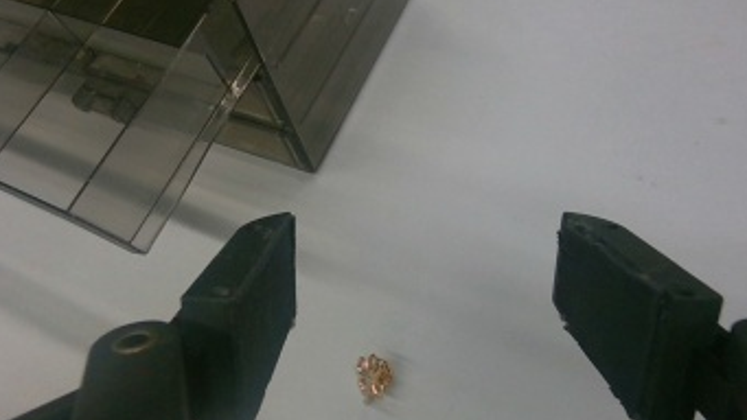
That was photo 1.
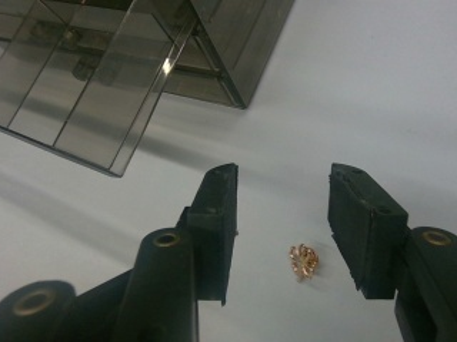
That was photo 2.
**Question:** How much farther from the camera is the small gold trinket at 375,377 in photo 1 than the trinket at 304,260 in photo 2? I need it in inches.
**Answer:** 1.2 in

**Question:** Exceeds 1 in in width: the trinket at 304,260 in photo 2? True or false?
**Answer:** false

